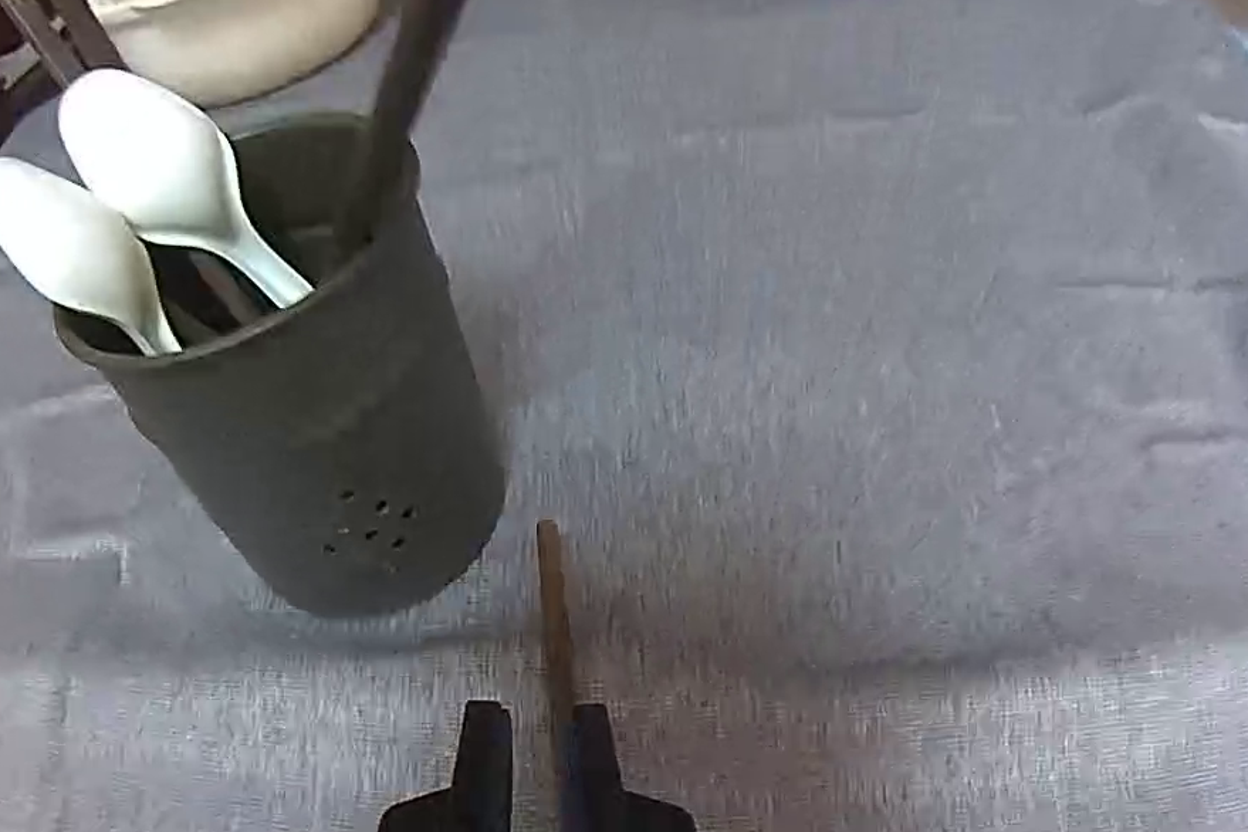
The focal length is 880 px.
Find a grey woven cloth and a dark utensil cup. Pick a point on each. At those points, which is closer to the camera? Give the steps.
Grey woven cloth: pixel (1076, 550), depth ≈ 19.2 cm
Dark utensil cup: pixel (335, 435), depth ≈ 16.8 cm
Compare the depths: 16.8 < 19.2
Closer to the camera: dark utensil cup
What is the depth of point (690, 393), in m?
0.245
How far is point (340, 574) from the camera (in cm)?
20.4
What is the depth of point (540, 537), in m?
0.226
